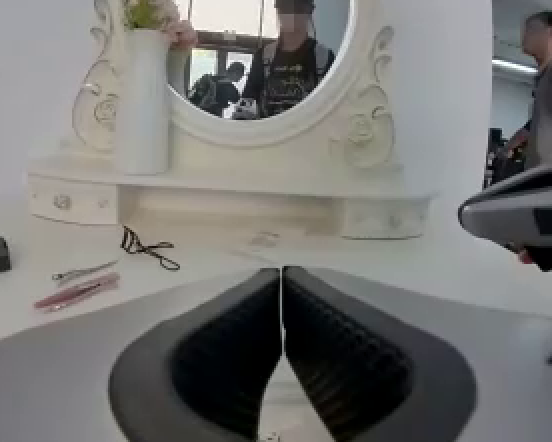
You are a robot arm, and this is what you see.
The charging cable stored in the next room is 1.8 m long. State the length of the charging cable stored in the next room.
The charging cable is 1.8 m long.

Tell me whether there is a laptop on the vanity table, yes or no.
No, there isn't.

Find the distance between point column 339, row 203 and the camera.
53.9 centimetres

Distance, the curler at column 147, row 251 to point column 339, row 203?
32.5 centimetres

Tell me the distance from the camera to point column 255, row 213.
60.6 centimetres

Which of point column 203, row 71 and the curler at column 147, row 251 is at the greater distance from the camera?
point column 203, row 71

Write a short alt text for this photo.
A black gripper reaches toward a white vanity with an oval mirror, a vase of flowers and a few small beauty tools.

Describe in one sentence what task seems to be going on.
Someone seems to be using a gripper to handle or arrange small beauty tools on a white vanity table.

